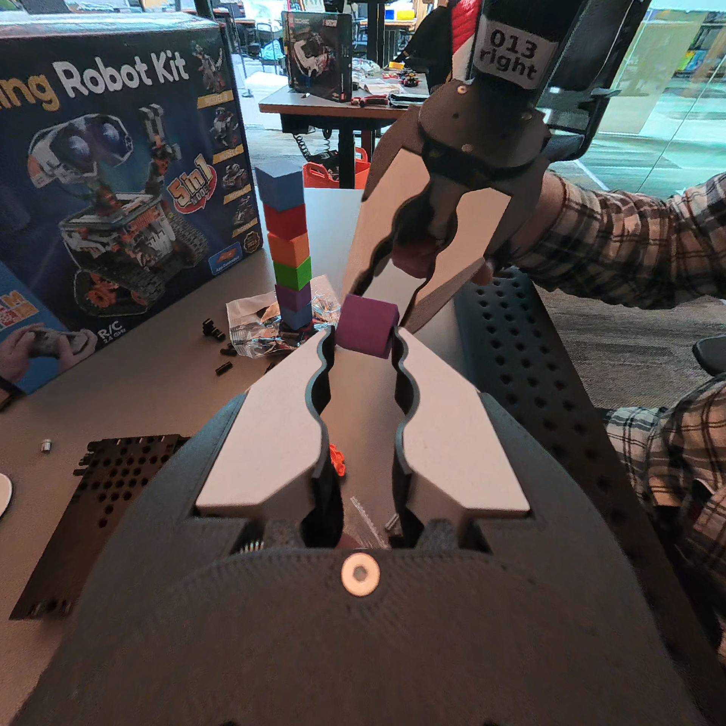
Give the depth of the point at (629, 176) relative to the camera. Report lengths in meters. Just the number.
2.633

Give the depth of the point at (259, 625) relative to the camera. Report lengths in meters. Just the number.
0.044

Give the depth of the point at (245, 471) relative to the camera. Report lengths in meters. Just the number.
0.070

Give the depth of the point at (591, 517) relative to the camera. Report lengths in meters. Just the number.
0.061

Give the depth of the point at (697, 317) relative to the camera. Report lengths in meters. Just the number.
1.436

Give the depth of the point at (305, 241) relative to the camera. Report lengths in meters. Just the number.
0.272

Give me the depth of the point at (236, 148). Report lengths in meters. Just the number.
0.345

Taking depth into account, what's the distance between the point at (236, 148) and the point at (697, 317) in meters? Just the number.
2.035

